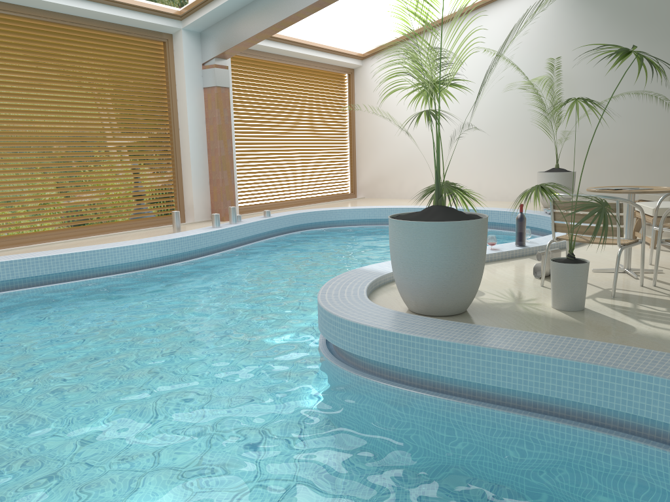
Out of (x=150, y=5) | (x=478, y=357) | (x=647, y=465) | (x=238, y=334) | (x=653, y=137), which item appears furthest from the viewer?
(x=653, y=137)

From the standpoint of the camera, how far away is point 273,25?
854cm

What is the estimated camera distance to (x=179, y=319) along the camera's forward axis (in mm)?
4836

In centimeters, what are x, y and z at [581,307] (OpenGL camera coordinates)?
(164, -38, -386)

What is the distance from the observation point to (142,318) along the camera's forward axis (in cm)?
490

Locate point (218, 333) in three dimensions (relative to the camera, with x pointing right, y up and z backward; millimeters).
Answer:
(-890, -629, -4446)

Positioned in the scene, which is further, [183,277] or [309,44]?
[309,44]

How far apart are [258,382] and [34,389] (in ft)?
4.37

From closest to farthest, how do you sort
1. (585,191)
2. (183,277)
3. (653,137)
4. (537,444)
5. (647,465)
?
(647,465) → (537,444) → (183,277) → (653,137) → (585,191)

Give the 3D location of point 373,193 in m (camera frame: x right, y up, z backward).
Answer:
(0.92, 1.37, -13.74)

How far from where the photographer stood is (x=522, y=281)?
4.76 m

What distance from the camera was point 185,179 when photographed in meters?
9.53

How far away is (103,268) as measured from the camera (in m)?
6.73

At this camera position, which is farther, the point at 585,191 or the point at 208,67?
the point at 585,191

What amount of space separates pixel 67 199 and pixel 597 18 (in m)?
9.52

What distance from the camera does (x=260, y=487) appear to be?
7.74ft

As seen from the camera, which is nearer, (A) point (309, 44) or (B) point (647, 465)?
(B) point (647, 465)

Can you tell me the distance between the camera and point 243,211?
1082cm

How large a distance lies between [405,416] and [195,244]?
5.24 meters

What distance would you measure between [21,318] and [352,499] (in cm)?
391

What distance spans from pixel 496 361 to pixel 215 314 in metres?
2.72

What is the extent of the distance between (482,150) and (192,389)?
1000 centimetres

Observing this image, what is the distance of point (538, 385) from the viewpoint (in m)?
2.87
